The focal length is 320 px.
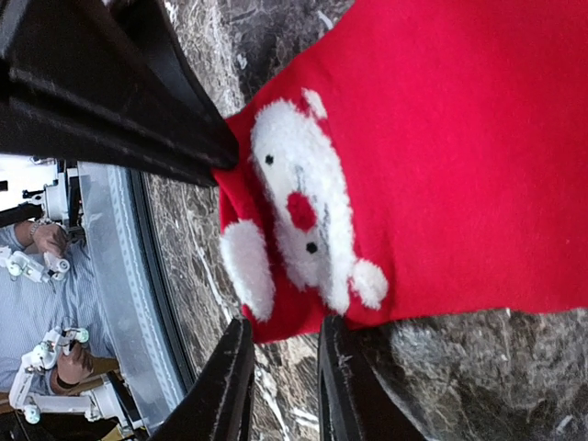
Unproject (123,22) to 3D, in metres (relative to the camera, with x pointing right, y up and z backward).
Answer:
(-0.052, 0.064, -0.078)

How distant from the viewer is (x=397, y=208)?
0.069 m

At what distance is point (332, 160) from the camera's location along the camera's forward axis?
8.1 cm

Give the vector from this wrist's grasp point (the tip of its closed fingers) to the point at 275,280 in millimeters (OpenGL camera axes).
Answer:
(-4, 12, -11)

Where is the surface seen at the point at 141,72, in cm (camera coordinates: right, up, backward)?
(-3.2, 3.4, -6.1)

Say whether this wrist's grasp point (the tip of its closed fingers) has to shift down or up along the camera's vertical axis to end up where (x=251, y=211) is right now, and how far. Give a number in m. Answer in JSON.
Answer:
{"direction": "up", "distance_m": 0.033}

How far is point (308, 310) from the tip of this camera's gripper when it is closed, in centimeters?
1.2

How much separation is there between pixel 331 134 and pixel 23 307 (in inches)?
41.70

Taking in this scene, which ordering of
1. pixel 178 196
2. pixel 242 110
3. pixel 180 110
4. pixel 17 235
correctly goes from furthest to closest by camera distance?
pixel 17 235
pixel 178 196
pixel 242 110
pixel 180 110

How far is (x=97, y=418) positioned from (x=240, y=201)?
1.059 m

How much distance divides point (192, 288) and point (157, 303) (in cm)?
8.8

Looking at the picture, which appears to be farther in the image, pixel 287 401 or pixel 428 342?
pixel 287 401

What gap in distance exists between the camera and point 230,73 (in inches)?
4.68

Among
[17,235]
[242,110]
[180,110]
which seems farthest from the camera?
[17,235]

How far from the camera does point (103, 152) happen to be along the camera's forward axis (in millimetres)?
70

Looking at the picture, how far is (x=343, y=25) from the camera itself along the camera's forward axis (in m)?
0.072

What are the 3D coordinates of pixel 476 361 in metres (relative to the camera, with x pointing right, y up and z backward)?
(0.047, -0.034, -0.062)

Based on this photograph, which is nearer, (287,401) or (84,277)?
(287,401)

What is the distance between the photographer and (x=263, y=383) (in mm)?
136

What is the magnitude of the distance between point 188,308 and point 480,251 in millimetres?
174

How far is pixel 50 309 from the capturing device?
2.427 ft

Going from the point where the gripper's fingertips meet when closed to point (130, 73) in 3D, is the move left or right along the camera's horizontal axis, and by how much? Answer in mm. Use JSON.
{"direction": "left", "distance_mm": 34}

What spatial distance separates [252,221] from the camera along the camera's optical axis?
0.093m

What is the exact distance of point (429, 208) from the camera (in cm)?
6.2

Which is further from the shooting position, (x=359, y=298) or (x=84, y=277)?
(x=84, y=277)

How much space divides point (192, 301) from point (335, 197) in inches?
5.28
